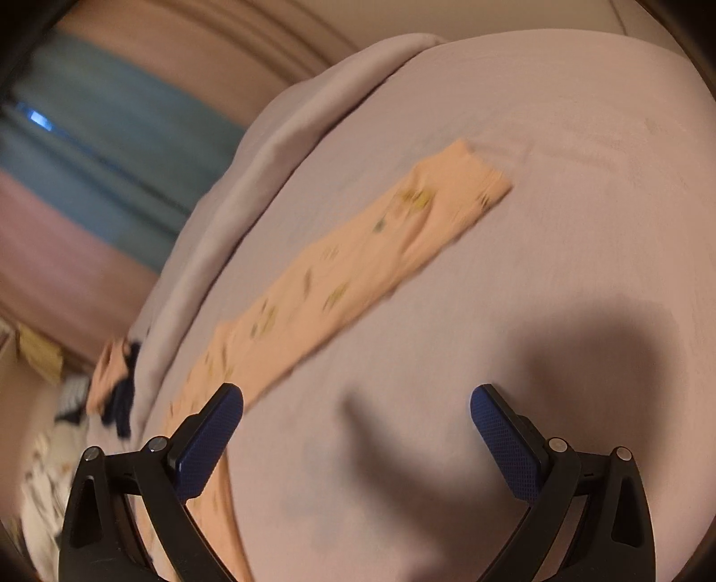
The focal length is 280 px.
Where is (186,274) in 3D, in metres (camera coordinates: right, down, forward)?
(-0.323, -0.058, 0.436)

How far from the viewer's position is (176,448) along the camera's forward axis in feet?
0.212

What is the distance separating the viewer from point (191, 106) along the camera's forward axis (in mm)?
710

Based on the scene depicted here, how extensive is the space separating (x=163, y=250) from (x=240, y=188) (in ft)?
2.738

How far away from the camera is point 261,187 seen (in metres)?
0.401

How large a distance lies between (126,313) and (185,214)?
54.5cm

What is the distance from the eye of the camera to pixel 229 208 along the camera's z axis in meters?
0.407

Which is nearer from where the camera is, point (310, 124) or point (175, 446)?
point (175, 446)

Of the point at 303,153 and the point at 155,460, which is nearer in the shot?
the point at 155,460

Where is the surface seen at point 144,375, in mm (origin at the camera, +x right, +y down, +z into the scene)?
(-471, 152, 448)

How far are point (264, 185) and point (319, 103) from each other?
0.163 metres

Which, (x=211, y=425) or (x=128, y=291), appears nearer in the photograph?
(x=211, y=425)

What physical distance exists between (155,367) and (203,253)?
27.9 cm

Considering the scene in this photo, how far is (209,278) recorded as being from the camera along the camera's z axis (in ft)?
1.460

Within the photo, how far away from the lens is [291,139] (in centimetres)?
37.8

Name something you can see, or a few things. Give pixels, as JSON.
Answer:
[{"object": "bed", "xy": [560, 148]}]

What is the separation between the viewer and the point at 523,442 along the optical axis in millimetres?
67

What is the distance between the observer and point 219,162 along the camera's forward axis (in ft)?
2.931
